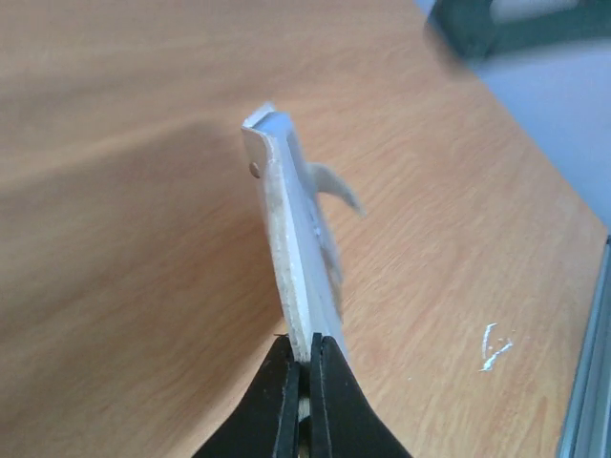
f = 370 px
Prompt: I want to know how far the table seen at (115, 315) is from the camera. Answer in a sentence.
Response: The camera is 16.3 cm from the table seen at (115, 315).

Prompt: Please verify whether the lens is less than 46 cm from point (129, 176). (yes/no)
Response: yes

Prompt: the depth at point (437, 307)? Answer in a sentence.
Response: The camera is 26.6 cm from point (437, 307).

